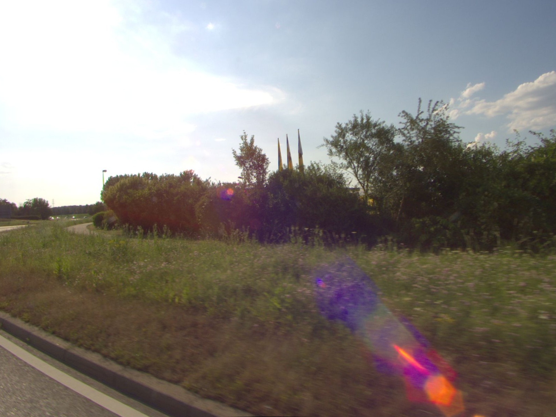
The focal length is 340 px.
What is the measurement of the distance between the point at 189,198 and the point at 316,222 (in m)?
9.94

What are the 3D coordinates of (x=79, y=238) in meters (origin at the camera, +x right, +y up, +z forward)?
(-9.33, -1.35, 15.74)

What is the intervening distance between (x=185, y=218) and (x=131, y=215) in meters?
4.94

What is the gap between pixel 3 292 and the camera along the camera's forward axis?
6.12 meters

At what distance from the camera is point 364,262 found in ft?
19.9

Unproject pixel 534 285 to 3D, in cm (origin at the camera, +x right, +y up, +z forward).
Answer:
(328, -94, 444)

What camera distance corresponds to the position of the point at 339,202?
41.9 feet

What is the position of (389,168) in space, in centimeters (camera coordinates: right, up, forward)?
(390, 137, 1213)

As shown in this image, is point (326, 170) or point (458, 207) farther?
point (326, 170)

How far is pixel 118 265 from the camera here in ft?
25.1

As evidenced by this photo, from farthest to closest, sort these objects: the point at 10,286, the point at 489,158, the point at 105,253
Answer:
the point at 489,158, the point at 105,253, the point at 10,286

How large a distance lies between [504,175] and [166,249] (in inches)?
439

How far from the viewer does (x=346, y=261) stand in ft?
19.9

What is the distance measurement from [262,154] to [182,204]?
19.7ft

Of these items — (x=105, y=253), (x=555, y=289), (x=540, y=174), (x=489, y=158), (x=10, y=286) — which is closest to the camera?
(x=555, y=289)

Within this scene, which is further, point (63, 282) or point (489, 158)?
point (489, 158)

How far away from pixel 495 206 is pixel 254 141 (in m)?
11.1

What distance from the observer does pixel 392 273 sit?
18.1ft

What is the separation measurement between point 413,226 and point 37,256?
12.0 m

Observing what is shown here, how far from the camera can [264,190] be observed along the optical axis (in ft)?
50.6

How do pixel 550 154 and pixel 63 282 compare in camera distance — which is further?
pixel 550 154

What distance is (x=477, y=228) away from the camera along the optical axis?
431 inches

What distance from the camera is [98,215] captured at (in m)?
35.2
